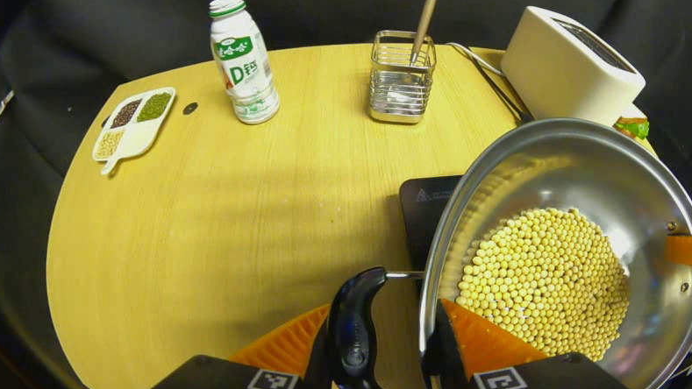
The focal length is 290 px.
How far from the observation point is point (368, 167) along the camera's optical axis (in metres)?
0.323

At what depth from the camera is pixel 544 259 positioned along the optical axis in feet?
0.586

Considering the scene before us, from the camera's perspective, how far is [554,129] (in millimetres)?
152

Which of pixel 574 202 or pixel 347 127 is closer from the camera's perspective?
pixel 574 202

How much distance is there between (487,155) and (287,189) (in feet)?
0.748

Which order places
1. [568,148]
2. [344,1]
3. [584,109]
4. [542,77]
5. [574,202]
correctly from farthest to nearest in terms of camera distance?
[344,1] > [542,77] > [584,109] > [574,202] > [568,148]

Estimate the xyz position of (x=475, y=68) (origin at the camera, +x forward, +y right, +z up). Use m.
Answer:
(0.433, 0.236, 0.267)

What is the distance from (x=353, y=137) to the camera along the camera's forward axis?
34.9 cm

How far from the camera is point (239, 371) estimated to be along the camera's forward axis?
70 mm

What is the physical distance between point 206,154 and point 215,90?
0.540 feet

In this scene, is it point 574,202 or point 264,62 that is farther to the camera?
point 264,62

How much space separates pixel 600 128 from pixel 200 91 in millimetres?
563

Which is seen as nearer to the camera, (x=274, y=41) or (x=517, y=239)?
(x=517, y=239)

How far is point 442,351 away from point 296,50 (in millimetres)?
568

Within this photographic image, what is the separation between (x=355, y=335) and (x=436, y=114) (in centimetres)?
34.8

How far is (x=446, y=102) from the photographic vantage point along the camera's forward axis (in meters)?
0.378

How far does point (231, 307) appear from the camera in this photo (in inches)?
9.71

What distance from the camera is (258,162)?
33.8 centimetres

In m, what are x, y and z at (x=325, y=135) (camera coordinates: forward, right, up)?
(0.355, -0.027, 0.086)

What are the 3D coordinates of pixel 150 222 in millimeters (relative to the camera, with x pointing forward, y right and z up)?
(299, -256, -45)

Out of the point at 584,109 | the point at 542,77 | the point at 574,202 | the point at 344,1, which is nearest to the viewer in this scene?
the point at 574,202

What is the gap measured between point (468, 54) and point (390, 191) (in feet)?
1.289

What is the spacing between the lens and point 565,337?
140mm
